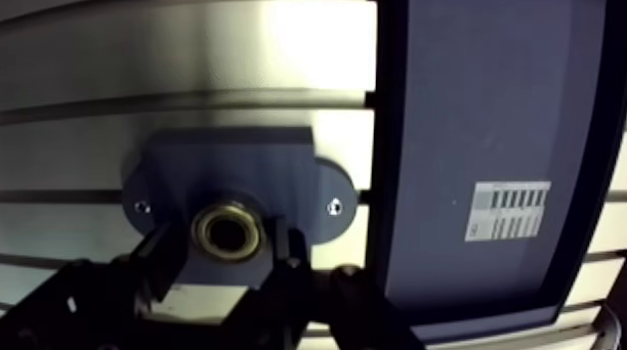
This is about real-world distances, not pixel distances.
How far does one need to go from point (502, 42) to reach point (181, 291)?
222mm

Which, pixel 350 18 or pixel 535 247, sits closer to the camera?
pixel 350 18

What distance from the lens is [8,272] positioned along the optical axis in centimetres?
21.1

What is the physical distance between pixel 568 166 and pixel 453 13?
0.11 metres

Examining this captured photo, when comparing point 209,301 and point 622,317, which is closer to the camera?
point 209,301

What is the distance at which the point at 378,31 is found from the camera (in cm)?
16.8

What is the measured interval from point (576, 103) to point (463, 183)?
0.260 feet

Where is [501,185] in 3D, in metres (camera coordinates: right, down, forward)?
(0.100, 0.005, 0.192)

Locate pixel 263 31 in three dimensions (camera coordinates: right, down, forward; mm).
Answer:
(-21, -63, 162)

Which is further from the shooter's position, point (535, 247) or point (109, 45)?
point (535, 247)

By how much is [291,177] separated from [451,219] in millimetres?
91

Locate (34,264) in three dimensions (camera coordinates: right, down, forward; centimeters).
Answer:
(-18.9, 5.9, 21.1)

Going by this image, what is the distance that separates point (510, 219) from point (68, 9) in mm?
259

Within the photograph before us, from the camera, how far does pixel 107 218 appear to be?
0.20 m

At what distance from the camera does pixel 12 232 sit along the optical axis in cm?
19.7

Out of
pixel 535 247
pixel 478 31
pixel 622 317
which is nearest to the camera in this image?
pixel 478 31

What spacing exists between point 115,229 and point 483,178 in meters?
0.20

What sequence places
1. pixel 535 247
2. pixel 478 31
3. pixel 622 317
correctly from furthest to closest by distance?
pixel 622 317
pixel 535 247
pixel 478 31

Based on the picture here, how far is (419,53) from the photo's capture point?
163 millimetres

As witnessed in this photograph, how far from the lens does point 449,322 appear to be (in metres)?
0.20

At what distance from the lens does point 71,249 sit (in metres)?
0.20

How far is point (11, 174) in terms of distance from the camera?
181 mm

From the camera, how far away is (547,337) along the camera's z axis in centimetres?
25.7
